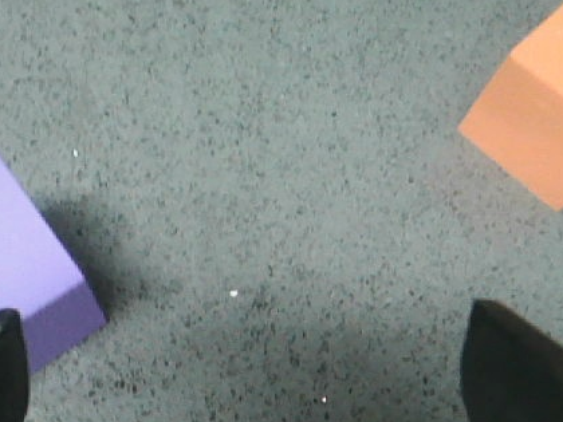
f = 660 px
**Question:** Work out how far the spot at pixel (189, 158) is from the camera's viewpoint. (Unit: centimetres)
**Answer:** 30.1 cm

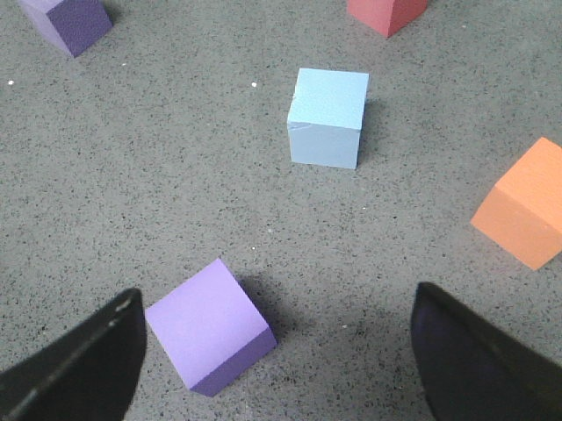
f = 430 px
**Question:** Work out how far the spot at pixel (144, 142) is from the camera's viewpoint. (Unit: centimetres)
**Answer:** 42.9 cm

